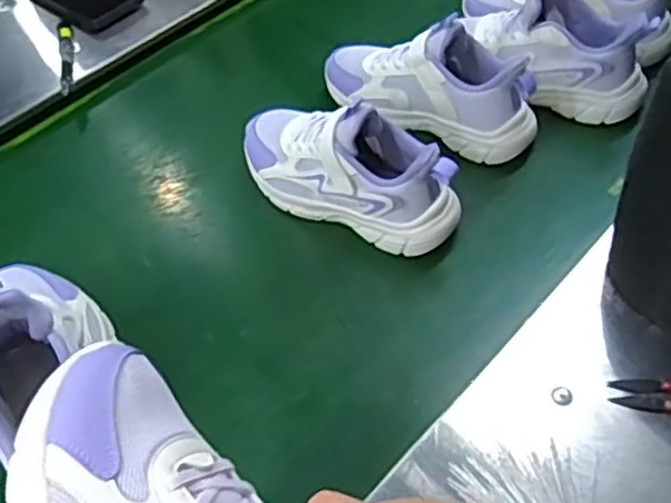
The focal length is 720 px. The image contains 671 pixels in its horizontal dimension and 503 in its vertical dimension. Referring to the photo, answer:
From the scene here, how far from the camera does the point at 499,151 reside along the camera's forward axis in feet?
2.22

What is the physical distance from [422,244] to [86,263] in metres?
0.31

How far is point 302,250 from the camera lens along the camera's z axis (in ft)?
2.15

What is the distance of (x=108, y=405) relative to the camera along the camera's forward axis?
1.156 feet

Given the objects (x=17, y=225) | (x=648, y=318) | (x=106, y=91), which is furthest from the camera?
(x=106, y=91)

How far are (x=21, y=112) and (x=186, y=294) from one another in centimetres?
30.4

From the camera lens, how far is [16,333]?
1.717 feet

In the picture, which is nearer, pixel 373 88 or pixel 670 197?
pixel 670 197

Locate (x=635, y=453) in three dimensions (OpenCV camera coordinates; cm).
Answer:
(19.9, 13.3, 47.6)

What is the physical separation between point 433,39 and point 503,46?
97 millimetres

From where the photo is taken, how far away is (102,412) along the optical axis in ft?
1.15

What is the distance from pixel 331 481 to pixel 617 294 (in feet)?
0.84

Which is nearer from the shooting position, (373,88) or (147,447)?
(147,447)

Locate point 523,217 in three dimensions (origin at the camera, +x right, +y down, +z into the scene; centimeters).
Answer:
(17.2, -3.1, 64.5)

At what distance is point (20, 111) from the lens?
2.561ft

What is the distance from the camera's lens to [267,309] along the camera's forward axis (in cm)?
61.9

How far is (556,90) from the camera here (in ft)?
2.27

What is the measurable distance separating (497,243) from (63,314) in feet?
1.19

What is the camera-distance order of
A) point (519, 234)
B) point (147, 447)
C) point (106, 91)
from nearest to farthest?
point (147, 447)
point (519, 234)
point (106, 91)

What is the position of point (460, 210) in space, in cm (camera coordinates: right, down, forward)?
(11.3, -3.7, 64.0)

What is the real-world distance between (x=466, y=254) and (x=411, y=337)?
0.10 meters

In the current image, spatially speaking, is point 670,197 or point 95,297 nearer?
point 670,197

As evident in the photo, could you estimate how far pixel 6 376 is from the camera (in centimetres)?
52.1
